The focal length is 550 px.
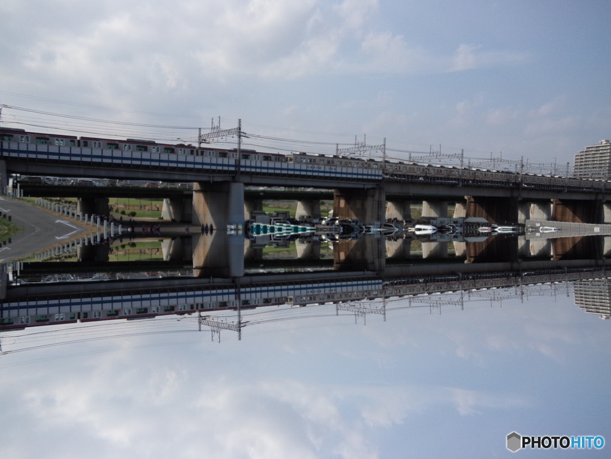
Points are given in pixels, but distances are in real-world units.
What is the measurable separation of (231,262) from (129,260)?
21.6 ft

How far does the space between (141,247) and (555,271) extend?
31.0 m

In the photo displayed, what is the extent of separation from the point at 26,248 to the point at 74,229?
72.0 feet

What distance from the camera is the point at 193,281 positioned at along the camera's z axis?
982 inches

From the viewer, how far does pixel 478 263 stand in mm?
37969

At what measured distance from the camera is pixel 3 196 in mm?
54812

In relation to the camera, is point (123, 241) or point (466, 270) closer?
point (466, 270)

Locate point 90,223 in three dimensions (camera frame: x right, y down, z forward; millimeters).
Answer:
(-25570, -674, 65688)

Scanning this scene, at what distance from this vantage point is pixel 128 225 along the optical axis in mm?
76500

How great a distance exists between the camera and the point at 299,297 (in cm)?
2352

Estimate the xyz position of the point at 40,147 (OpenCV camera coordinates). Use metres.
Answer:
(-25.20, -7.81, 52.62)

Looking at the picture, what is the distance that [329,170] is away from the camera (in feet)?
246

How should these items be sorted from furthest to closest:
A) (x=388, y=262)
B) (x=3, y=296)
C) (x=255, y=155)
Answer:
(x=255, y=155) > (x=388, y=262) > (x=3, y=296)

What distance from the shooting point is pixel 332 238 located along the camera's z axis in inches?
2441

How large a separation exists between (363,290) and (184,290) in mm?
8039

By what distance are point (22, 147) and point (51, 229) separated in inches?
318

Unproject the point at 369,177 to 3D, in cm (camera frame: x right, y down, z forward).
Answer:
(914, -742, 7944)

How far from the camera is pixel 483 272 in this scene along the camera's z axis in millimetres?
32594

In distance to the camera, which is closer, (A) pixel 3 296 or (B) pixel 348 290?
(A) pixel 3 296

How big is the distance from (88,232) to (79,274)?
36563 mm

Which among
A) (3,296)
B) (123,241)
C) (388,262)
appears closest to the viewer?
(3,296)

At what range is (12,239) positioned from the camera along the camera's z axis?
43031 millimetres
